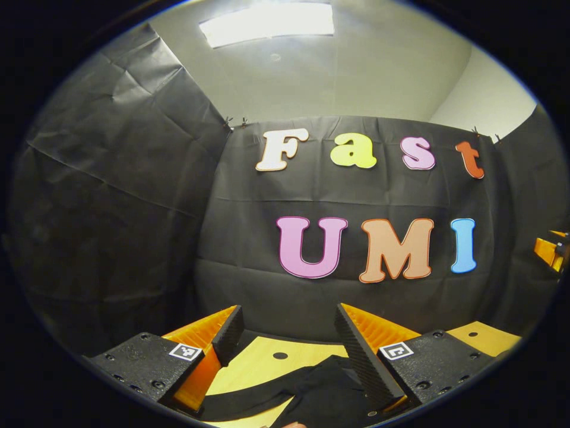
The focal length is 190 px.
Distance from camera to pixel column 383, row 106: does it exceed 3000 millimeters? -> No
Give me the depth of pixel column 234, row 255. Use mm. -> Roughly 831 millimeters from the viewpoint.
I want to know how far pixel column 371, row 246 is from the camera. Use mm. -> Pixel column 371, row 246 sits about 674 millimeters away.
